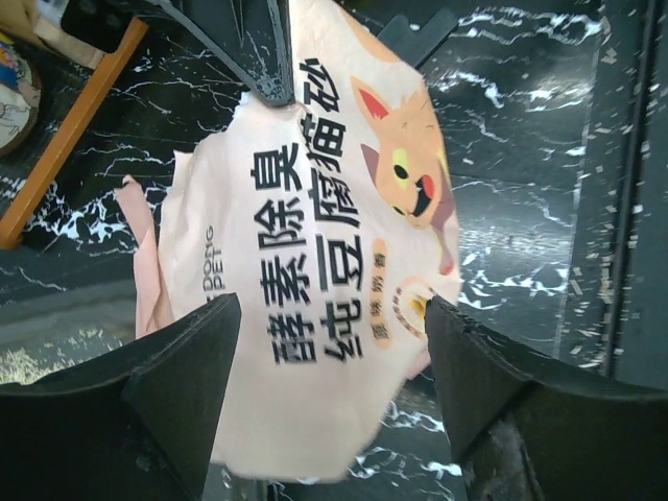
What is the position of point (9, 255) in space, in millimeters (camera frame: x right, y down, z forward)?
(-336, 1, 416)

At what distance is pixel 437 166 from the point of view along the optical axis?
0.275 m

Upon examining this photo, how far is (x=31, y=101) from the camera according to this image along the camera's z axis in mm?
383

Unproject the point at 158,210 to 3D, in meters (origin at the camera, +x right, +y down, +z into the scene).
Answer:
(-0.172, -0.043, 0.392)

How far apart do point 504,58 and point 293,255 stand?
28.6 centimetres

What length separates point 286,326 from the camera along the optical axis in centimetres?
18.4

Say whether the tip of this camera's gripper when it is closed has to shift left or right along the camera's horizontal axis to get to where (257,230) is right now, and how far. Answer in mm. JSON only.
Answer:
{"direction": "left", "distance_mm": 34}

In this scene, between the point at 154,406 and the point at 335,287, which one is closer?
the point at 154,406

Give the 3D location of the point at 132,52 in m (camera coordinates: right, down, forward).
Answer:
(-0.195, -0.193, 0.385)

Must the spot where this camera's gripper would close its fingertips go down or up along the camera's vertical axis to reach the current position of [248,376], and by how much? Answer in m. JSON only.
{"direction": "down", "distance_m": 0.037}

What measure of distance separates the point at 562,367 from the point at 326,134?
0.506 feet

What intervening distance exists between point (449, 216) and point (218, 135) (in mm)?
158

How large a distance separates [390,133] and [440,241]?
0.074 m

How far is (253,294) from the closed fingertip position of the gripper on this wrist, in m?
0.053

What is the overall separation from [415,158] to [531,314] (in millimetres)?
171

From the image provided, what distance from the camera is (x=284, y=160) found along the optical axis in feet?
0.630

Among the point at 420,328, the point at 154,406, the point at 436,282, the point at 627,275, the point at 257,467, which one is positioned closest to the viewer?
the point at 154,406

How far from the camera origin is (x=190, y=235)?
0.208 meters

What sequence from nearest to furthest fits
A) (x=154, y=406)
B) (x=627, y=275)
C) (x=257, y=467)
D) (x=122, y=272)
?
1. (x=154, y=406)
2. (x=257, y=467)
3. (x=627, y=275)
4. (x=122, y=272)

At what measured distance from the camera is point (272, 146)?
0.636 feet

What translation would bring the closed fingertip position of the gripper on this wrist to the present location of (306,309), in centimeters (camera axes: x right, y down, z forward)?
(-1.1, 0.5, 3.4)

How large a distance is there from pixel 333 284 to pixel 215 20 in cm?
14.1

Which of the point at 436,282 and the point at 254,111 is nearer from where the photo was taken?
the point at 254,111

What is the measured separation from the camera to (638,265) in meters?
0.318

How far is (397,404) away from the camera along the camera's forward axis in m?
0.343

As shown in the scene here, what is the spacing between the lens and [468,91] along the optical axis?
1.150 feet

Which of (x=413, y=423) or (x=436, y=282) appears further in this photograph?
(x=413, y=423)
